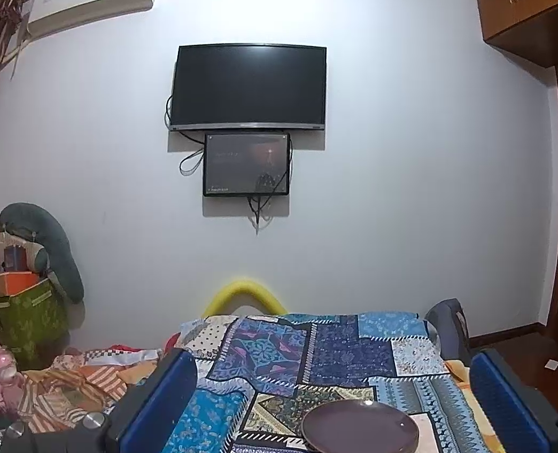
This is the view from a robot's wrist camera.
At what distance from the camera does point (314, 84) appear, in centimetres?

146.5 centimetres.

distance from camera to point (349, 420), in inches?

19.4 inches.

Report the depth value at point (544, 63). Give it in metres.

1.559 metres.

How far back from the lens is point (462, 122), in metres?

1.605 metres.

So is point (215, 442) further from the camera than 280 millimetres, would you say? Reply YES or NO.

YES.

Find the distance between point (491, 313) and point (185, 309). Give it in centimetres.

185.8 centimetres.

